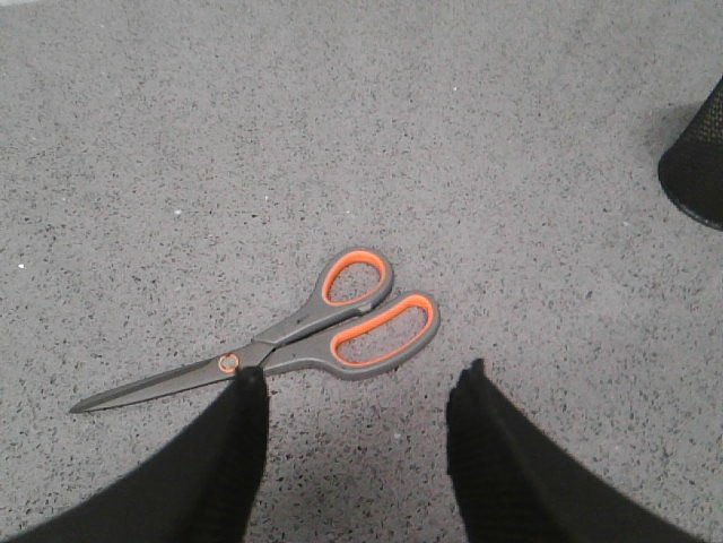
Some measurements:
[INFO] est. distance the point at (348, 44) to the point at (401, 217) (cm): 17.5
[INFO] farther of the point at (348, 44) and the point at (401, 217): point at (348, 44)
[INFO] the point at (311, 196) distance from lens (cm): 37.4
